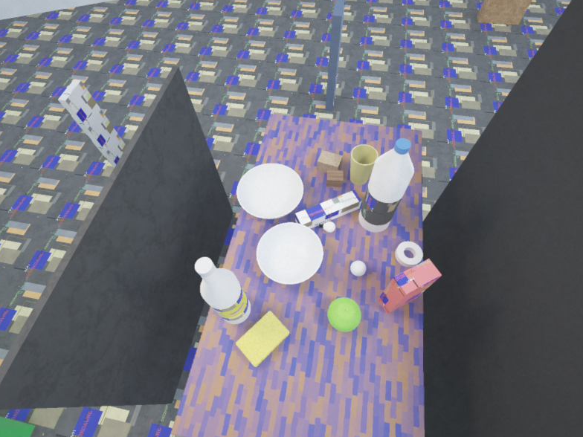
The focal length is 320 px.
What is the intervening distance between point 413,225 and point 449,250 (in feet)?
1.261

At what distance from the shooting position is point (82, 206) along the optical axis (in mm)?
1955

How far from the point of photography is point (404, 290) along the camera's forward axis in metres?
0.647

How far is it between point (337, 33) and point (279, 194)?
130.4 cm

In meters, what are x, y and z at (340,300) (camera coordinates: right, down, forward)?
(0.114, 0.192, 0.749)

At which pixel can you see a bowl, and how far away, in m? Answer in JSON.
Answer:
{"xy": [270, 191], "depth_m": 0.978}

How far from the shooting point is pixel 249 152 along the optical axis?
2125 millimetres

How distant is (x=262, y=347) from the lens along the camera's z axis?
73.8 cm

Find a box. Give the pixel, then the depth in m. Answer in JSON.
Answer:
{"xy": [408, 285], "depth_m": 0.652}

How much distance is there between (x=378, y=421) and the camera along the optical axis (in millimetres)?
683

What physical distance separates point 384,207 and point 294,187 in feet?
0.930

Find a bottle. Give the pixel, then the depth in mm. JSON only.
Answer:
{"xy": [387, 186], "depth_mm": 716}

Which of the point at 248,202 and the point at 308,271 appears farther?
the point at 248,202

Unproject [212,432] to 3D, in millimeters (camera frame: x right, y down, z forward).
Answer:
(-168, 457, 681)

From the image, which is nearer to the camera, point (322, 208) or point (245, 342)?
point (245, 342)

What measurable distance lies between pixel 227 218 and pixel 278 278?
3.415 ft

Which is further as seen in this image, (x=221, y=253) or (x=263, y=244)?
(x=221, y=253)

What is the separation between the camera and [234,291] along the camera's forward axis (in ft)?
2.088

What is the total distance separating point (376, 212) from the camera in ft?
2.669

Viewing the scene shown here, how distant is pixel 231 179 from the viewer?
2022mm
